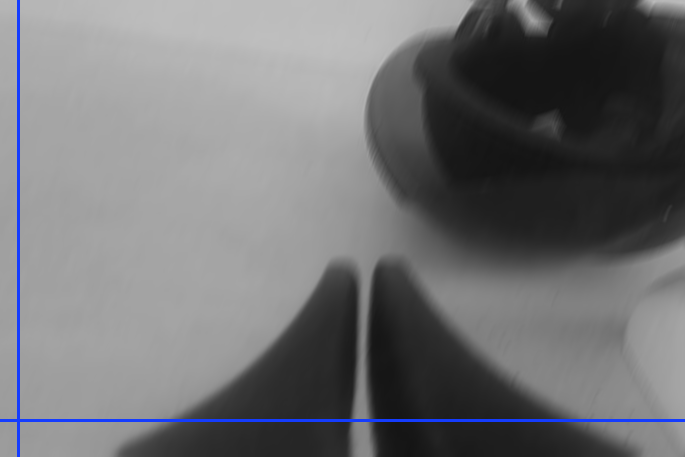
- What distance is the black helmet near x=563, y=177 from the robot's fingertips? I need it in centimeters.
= 21.2
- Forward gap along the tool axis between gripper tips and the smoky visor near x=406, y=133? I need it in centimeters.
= 24.9
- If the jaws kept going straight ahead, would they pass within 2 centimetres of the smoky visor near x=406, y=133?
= nope
